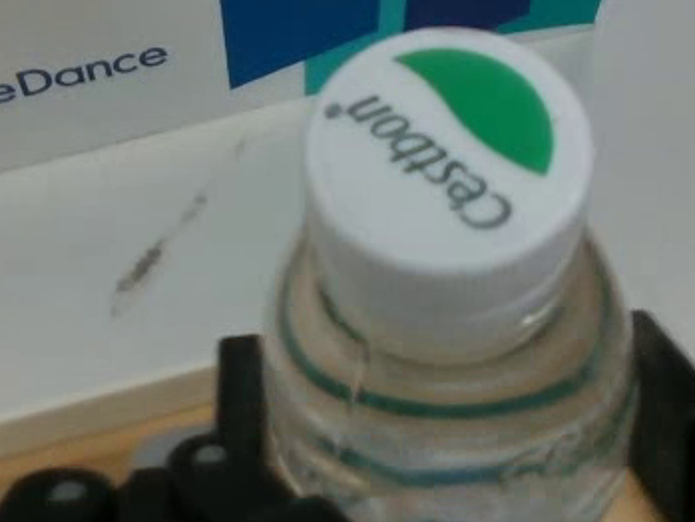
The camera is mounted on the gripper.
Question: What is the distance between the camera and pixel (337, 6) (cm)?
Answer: 35.4 cm.

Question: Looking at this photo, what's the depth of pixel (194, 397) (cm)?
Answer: 31.9 cm.

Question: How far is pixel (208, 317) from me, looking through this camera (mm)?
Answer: 348 mm.

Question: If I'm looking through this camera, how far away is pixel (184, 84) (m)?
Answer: 0.363 m.

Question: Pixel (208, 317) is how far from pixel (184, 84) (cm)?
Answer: 7.3 cm.

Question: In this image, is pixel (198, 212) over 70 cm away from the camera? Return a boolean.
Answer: False

